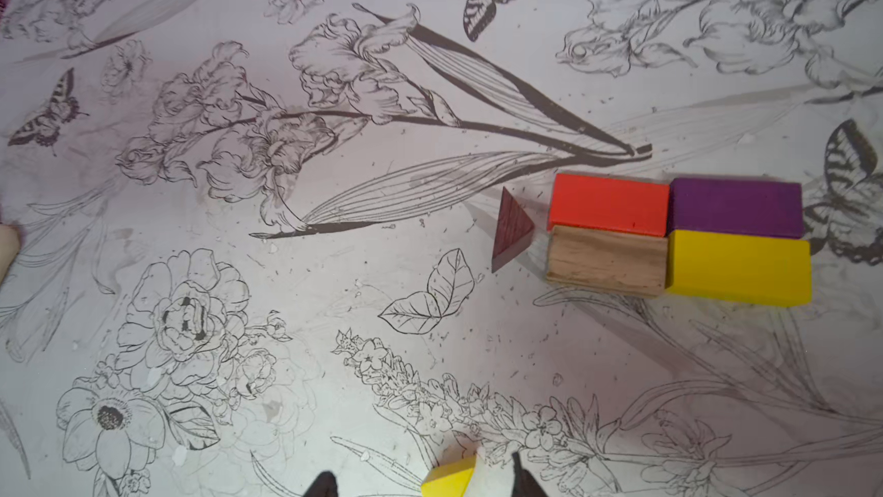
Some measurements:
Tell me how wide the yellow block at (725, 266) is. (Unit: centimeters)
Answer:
3.2
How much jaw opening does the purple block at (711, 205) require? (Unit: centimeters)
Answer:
2.9
